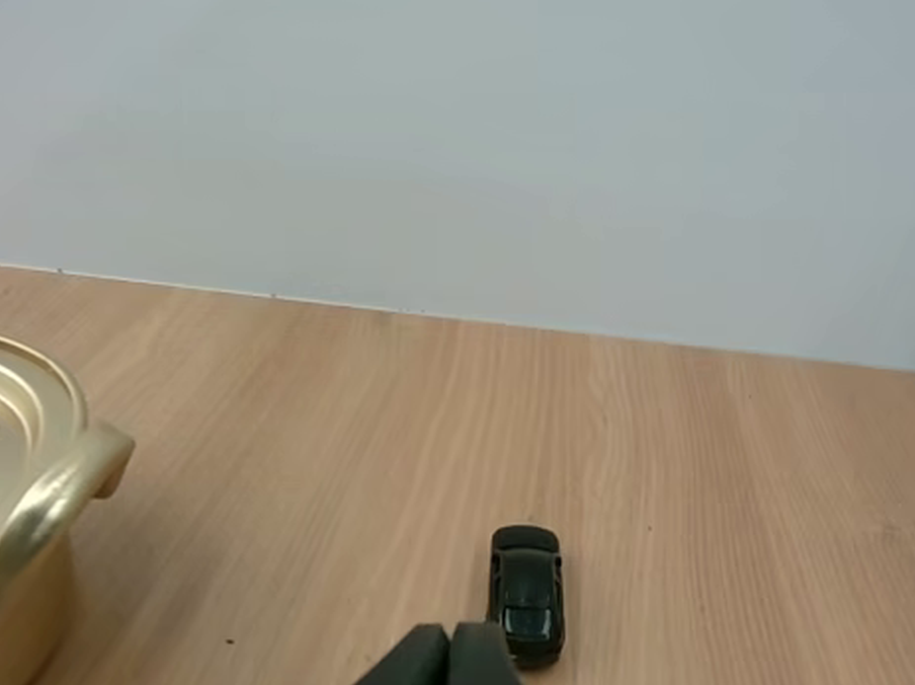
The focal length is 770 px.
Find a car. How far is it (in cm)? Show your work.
Position in the image: (526, 563)
Edge pixels: (491, 596), (562, 596)
Size in the image = 562 - 491 = 71 px
Actual size ≈ 2.5 cm
Depth = focal length * actual size / size in the image = 770 * 2.5 / 71 = 27.1 cm
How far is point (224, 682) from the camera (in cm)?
25.2
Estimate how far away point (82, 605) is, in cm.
27.1
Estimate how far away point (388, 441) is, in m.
0.372
